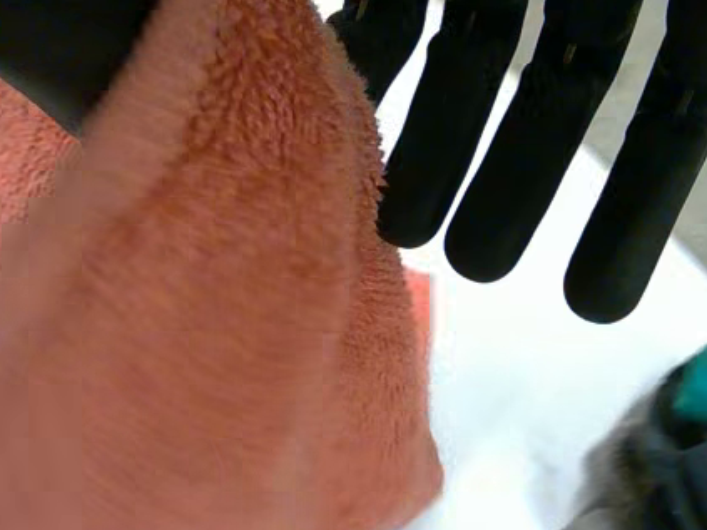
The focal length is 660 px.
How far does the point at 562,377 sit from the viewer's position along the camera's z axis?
41.4 cm

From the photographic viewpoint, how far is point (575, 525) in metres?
0.319

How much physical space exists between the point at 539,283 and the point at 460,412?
0.149 metres

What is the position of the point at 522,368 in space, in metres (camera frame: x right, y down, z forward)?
(0.105, 0.065, 0.402)

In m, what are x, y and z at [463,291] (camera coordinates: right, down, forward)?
(0.071, 0.017, 0.419)

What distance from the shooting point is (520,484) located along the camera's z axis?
345mm

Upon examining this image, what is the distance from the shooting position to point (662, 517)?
301 mm

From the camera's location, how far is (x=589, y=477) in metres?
0.369

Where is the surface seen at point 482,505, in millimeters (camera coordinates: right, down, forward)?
(65, 122, 325)

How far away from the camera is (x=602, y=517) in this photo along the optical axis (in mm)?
319

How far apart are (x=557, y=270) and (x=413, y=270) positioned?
0.144 m

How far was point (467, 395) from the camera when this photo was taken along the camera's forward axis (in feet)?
1.202

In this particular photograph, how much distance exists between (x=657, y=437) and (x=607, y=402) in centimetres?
9.7

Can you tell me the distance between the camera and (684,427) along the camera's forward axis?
0.326m

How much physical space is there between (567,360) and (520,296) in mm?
53

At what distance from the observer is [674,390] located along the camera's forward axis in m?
0.360
